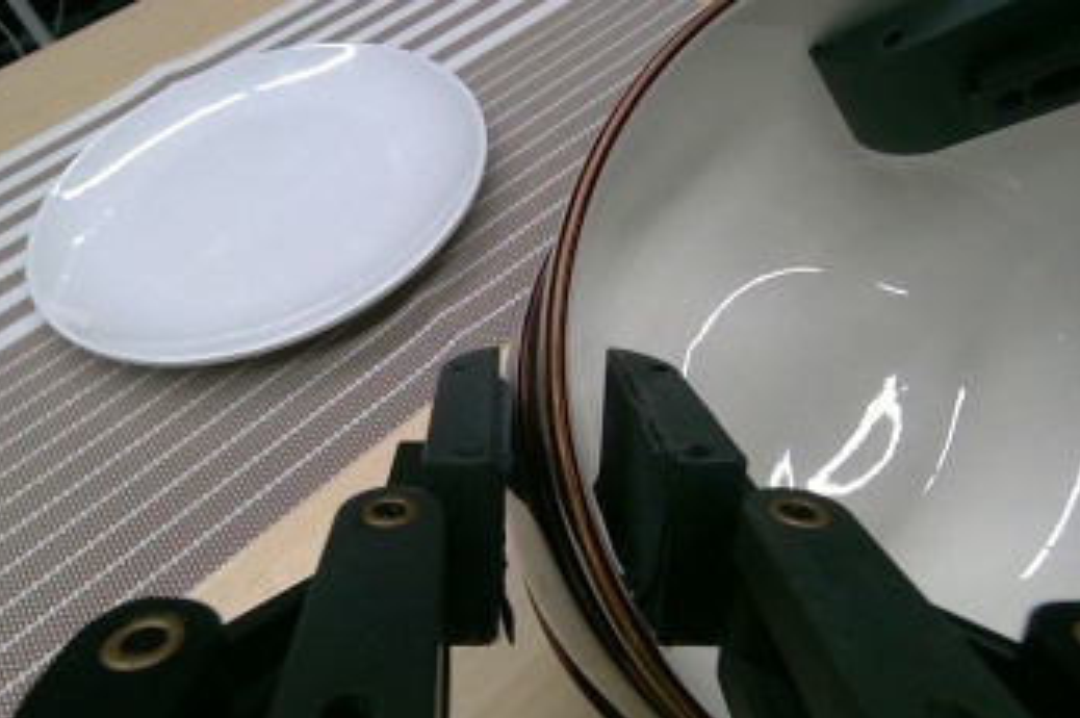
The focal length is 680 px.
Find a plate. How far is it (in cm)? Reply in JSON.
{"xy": [257, 195], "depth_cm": 30.3}
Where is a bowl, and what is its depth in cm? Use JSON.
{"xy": [847, 313], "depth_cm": 13.8}
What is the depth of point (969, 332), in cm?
13.7
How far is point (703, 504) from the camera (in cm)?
6.9
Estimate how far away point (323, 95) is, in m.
0.336
